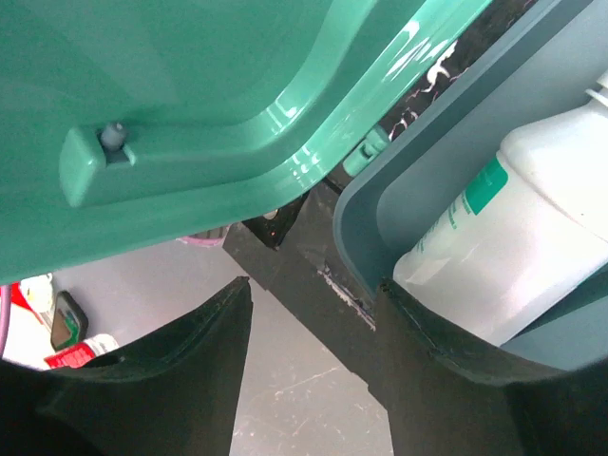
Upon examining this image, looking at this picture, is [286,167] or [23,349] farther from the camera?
[23,349]

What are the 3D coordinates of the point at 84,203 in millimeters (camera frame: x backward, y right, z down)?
(-110, -58, -6)

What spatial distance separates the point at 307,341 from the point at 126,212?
10.85 inches

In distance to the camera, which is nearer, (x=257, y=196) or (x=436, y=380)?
(x=436, y=380)

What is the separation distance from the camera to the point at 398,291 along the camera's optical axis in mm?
125

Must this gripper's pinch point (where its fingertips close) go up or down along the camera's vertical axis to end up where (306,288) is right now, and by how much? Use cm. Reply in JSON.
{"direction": "down", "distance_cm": 3.1}

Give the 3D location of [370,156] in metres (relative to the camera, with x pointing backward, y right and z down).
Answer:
(-0.147, 0.024, -0.026)

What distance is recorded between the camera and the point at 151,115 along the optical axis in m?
0.112

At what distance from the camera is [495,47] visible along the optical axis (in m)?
0.113

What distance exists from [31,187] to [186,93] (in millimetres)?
46

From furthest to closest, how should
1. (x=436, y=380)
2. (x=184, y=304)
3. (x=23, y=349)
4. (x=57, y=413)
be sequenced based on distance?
1. (x=23, y=349)
2. (x=184, y=304)
3. (x=436, y=380)
4. (x=57, y=413)

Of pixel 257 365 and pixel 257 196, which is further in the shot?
pixel 257 365

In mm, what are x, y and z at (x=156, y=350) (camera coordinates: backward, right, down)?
(-82, -29, 24)

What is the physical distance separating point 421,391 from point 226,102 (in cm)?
9.4

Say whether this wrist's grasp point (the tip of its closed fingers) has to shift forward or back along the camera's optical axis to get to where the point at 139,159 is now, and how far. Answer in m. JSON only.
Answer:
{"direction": "back", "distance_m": 0.042}

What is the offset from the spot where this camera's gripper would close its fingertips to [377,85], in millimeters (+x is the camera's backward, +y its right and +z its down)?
(20, 20, -66)

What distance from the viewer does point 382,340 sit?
0.135 m

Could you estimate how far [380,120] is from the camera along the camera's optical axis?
13.6 centimetres

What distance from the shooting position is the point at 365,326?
1.060 feet

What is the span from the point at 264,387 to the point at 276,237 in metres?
0.173

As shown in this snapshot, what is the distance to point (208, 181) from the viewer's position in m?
0.134

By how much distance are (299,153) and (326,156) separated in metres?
0.010

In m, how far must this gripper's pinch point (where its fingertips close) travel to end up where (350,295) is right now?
0.183

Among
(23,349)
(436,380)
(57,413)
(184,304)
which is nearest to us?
(57,413)

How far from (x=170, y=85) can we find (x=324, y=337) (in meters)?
0.284

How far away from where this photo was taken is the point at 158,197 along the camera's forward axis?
0.414 ft

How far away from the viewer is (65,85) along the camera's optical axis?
9.1 centimetres
